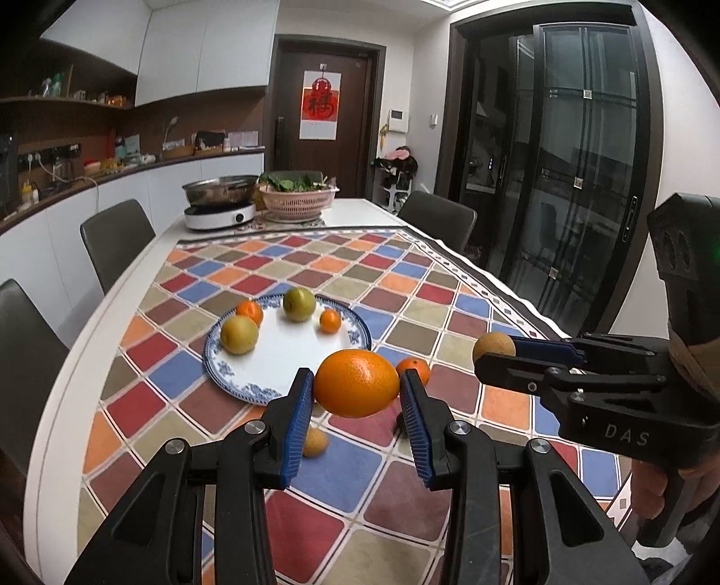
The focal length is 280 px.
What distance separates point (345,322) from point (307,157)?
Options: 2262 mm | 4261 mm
2262 mm
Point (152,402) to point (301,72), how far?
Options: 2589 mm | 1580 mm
2589 mm
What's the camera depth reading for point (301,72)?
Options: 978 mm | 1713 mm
1713 mm
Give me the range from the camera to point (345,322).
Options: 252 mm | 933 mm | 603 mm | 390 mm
390 mm
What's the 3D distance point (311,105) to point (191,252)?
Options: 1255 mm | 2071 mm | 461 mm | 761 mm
2071 mm
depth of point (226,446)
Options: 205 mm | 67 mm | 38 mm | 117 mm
67 mm
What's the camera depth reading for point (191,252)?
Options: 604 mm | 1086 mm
604 mm
